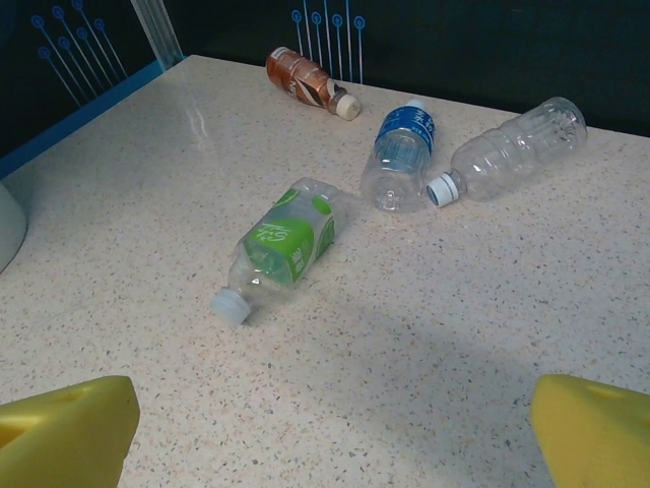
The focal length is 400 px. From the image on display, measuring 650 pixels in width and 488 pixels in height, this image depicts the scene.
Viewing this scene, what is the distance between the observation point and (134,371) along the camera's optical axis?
0.349m

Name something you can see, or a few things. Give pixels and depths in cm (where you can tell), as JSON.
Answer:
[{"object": "blue-labelled bottle", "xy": [401, 151], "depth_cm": 40.5}, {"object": "green-labelled clear bottle", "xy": [279, 244]}, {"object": "brown bottle", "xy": [305, 76], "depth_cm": 56.1}, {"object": "plain clear bottle", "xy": [508, 146]}]

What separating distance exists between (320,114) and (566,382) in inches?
21.59

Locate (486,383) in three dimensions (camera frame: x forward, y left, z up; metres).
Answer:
(0.307, -0.125, -0.105)

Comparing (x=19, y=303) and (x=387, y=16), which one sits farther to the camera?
(x=387, y=16)

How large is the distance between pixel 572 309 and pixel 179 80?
0.695m

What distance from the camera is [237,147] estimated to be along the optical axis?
0.551 metres

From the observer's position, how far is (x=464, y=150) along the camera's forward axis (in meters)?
0.412

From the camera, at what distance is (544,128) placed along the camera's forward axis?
0.396m

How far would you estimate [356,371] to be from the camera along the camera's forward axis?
32.6 centimetres

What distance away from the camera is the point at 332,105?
0.551 meters

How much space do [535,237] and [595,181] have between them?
0.375 feet

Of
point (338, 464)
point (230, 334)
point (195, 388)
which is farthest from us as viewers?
point (230, 334)

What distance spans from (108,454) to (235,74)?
71.3 cm

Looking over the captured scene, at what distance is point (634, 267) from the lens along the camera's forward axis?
0.357m

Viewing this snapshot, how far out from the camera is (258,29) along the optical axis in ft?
2.194

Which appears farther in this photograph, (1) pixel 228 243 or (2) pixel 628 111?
(2) pixel 628 111

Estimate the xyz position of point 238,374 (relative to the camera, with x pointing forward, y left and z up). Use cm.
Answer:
(33.6, 7.5, -10.7)
